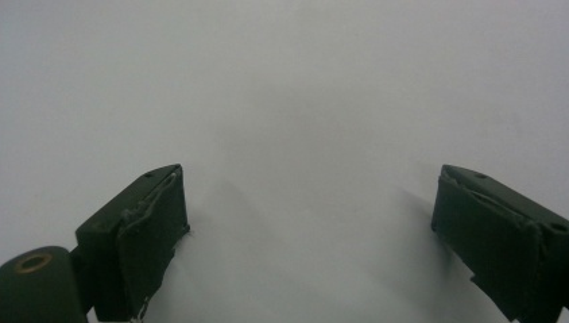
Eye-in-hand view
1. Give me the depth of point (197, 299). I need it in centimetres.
9.3 centimetres.
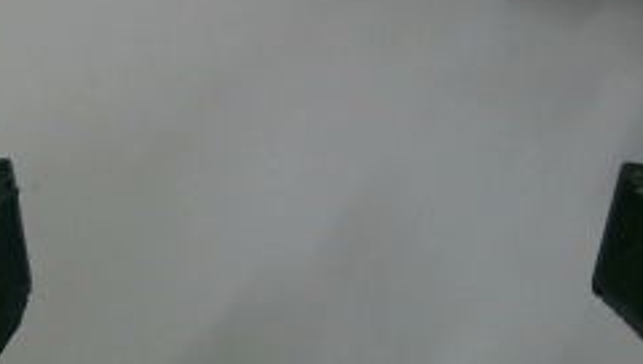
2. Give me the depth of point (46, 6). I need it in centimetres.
21.7 centimetres.
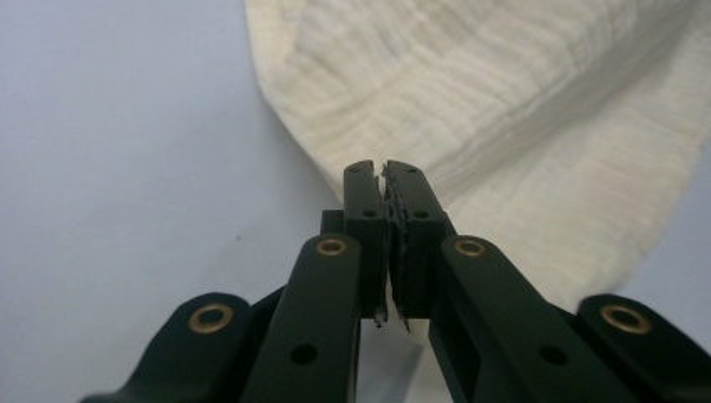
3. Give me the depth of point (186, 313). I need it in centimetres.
5.9 centimetres.
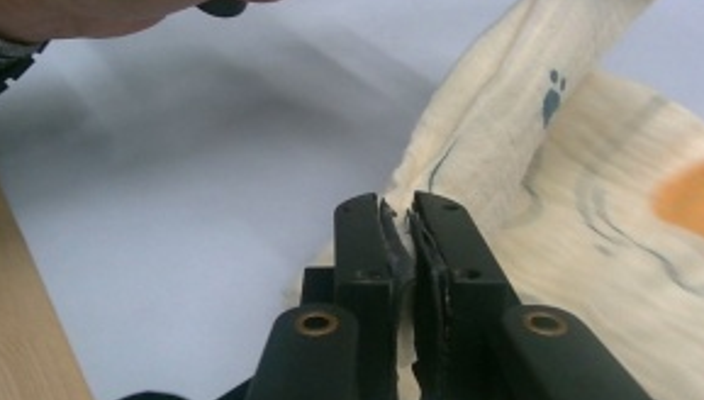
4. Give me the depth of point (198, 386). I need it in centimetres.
16.2 centimetres.
